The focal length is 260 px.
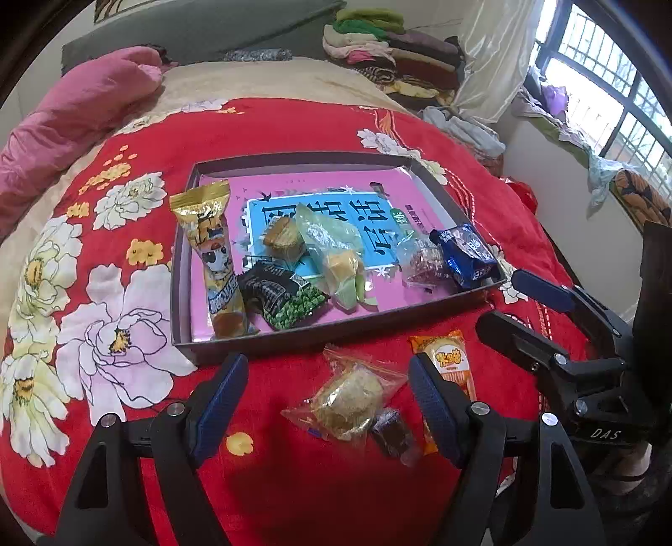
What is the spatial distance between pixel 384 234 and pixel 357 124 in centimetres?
34.0

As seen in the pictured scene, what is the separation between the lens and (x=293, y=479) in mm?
134

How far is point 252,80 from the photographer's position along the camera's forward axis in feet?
2.153

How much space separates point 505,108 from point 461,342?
1626 millimetres

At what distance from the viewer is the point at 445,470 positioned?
148mm

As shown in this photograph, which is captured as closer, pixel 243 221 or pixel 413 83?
pixel 243 221

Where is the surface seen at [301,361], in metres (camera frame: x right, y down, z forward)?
(-0.021, 0.054, 0.182)

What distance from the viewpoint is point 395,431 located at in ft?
0.514

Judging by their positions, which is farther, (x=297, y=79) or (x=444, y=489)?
(x=297, y=79)

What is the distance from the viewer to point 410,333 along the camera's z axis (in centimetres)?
21.1

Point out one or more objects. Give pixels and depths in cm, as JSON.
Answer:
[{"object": "gold packet", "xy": [214, 256], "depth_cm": 14.5}, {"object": "green-wrapped pastry", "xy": [336, 256], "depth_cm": 19.9}, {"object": "pea packet", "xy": [282, 294], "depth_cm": 17.6}, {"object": "blue biscuit packet", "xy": [466, 256], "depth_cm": 20.5}, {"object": "small dark candy", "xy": [393, 433], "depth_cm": 15.6}, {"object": "grey tray", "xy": [185, 269], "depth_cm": 19.5}]

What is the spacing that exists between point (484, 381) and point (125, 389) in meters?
0.289

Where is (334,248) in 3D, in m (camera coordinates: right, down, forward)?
(0.003, -0.032, 0.207)

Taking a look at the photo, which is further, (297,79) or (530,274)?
(297,79)

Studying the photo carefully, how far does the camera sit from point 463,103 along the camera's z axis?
122.2 centimetres

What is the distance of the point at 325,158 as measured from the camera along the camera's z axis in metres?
0.310

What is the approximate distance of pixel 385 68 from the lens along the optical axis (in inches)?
44.51

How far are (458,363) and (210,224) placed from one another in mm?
206
